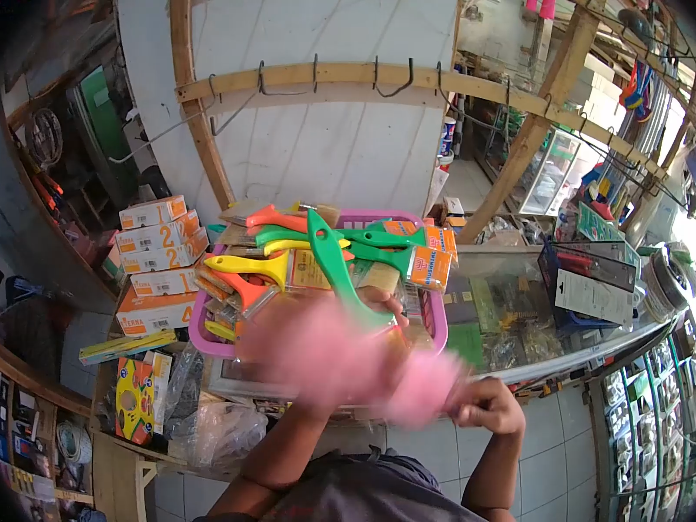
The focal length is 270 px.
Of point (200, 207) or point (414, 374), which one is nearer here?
point (414, 374)

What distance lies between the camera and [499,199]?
60.3cm

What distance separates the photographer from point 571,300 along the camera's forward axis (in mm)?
441

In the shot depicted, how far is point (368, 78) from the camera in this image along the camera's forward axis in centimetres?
38.0

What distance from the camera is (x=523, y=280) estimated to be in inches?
29.50

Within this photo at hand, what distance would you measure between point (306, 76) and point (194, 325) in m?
0.45

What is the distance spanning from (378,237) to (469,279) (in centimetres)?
47.8

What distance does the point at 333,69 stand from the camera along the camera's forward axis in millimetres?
366

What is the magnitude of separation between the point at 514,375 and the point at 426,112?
1.903 feet

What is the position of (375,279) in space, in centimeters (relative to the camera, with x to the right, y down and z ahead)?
(4.0, 2.7, 39.4)

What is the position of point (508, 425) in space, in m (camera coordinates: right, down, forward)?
(0.211, 0.216, 0.257)

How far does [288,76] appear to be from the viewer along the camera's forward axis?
14.59 inches

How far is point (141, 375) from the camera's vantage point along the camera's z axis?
41.9 cm

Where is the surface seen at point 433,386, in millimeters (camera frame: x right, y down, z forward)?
(85, 125, 237)

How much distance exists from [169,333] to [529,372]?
2.784 ft

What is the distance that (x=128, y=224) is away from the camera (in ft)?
1.76

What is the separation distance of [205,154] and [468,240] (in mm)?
763

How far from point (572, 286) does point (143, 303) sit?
1.04 metres

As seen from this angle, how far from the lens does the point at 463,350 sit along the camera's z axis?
64.5 centimetres
